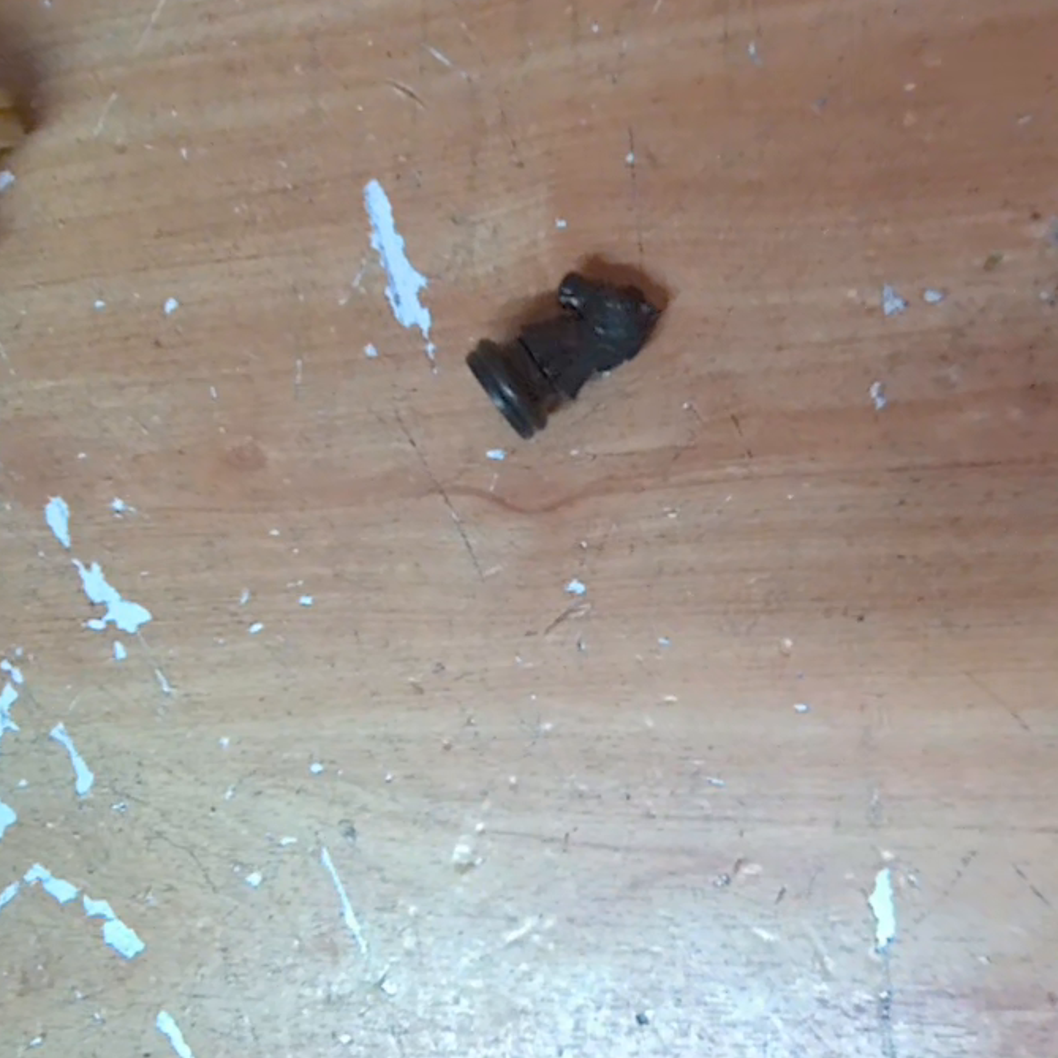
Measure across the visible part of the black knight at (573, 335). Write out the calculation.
Real span ≈ 3.1 cm
Opposite edges: (490, 401), (638, 284)
Span in pixels = √((638 − 490)² + (401 − 284)²) = 189 px
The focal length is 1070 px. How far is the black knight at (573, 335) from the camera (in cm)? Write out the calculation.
Distance = focal length × real span / span in pixels = 1070 × 3.1 / 189 = 17.6 cm
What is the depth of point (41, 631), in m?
0.227
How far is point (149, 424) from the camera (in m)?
0.217
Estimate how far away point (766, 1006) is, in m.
0.191
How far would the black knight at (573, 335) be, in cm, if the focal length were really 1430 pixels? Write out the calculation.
Distance = focal length × real span / span in pixels = 1430 × 3.1 / 189 = 23.5 cm
